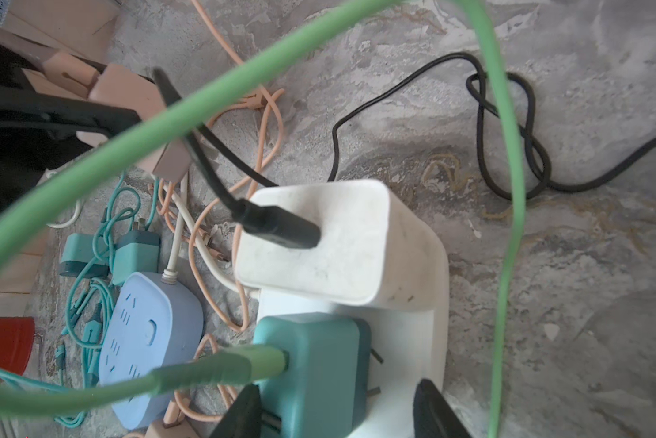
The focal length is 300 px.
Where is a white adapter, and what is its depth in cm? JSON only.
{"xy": [373, 274], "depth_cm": 7.9}
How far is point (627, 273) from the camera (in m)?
0.111
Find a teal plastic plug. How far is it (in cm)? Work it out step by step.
Position in the image: (137, 247)
Opposite edges: (115, 255), (158, 262)
Apparent span = √((158 - 115)² + (262 - 255)²) = 44 px
Real span ≈ 4.1 cm
Depth = focal length · real span / apparent span = 300 · 4.1 / 44 = 28.0 cm
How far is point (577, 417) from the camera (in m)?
0.110
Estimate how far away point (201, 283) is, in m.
0.230
